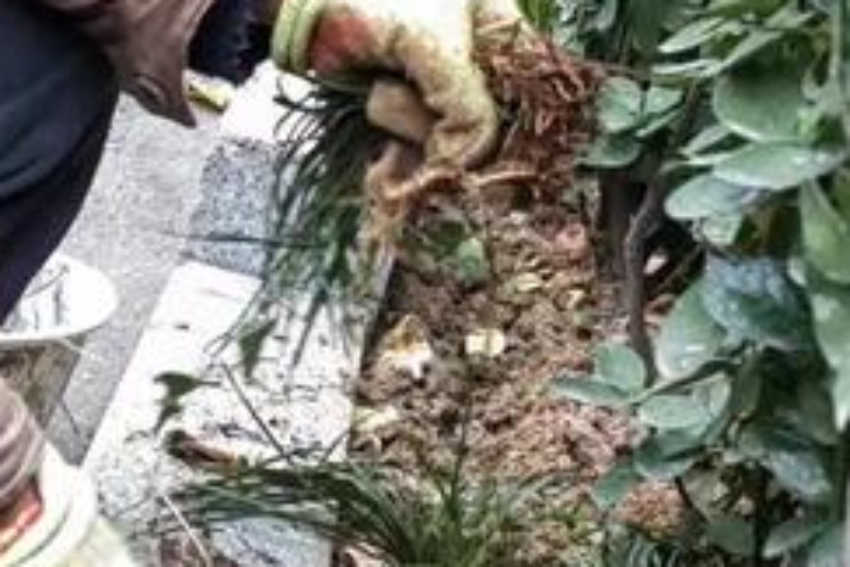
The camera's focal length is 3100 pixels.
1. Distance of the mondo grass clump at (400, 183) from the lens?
Approximately 1.57m.
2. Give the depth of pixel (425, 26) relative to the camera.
Approximately 1.53m.
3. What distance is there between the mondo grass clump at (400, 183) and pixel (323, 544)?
Approximately 0.20m.
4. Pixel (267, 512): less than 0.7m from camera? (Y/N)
N.
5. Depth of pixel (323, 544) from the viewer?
Approximately 1.62m.
